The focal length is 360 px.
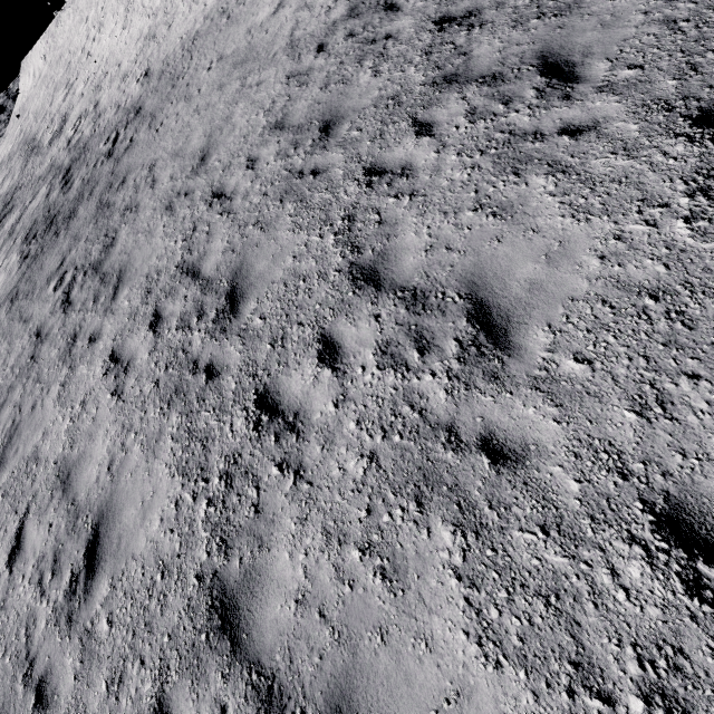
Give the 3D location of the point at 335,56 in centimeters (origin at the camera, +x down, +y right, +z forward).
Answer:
(-728, -53, 864)

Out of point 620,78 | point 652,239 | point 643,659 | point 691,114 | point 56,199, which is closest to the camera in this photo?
point 643,659

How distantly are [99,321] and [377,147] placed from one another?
267 inches

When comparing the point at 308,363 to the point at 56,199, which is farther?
the point at 56,199

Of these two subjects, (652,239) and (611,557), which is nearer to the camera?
(611,557)

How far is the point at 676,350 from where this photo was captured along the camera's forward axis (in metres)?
2.93

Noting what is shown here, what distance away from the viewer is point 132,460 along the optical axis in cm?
524

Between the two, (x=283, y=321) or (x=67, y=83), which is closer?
(x=283, y=321)

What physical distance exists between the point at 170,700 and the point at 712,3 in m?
9.85

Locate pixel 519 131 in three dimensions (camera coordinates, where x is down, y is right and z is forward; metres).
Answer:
(-3.06, 2.20, 4.84)

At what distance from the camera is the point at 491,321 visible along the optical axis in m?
3.75

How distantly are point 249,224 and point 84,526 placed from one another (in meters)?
5.52

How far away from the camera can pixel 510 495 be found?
297 centimetres

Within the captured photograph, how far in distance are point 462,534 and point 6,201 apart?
28.6m

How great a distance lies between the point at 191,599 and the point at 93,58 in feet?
114

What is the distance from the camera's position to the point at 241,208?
7.24 m

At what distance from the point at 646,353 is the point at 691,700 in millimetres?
2297

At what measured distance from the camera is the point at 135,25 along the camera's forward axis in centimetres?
2169

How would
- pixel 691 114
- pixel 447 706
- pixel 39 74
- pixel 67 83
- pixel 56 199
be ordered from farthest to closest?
pixel 39 74 → pixel 67 83 → pixel 56 199 → pixel 691 114 → pixel 447 706

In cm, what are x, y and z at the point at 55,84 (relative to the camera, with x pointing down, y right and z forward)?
(-2172, -2403, 2842)

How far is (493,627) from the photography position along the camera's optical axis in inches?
104

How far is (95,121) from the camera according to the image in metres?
17.6

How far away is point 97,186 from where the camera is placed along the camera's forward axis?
12.5 meters
